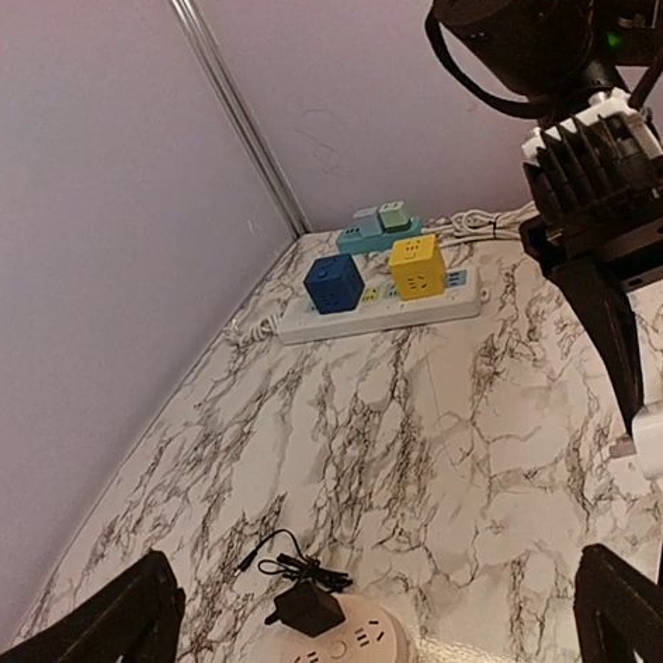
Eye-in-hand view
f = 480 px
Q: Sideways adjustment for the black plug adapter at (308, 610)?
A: left by 0.048 m
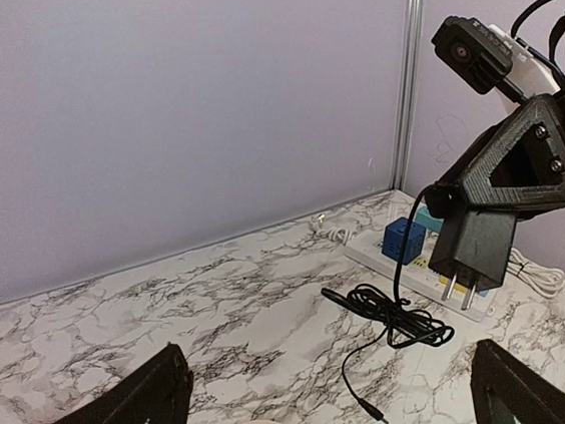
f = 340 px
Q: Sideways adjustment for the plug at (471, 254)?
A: right by 0.068 m
